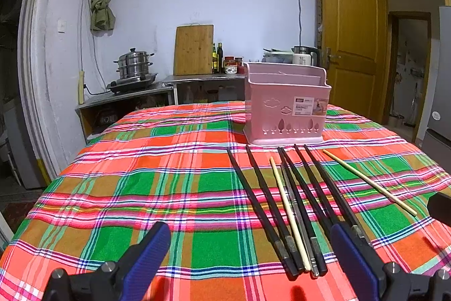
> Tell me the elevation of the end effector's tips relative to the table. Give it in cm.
5.5 cm.
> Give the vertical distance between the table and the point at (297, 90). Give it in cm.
9.5 cm.
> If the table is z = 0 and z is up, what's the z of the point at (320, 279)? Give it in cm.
0.0 cm.
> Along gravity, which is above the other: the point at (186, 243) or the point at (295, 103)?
The point at (295, 103).
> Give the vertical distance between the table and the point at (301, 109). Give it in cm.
6.1 cm.
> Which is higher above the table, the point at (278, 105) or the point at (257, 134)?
The point at (278, 105).
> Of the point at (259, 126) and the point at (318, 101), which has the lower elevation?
The point at (259, 126).
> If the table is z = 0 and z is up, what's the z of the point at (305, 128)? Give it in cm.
2.5 cm.
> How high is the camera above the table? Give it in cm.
15.2 cm.
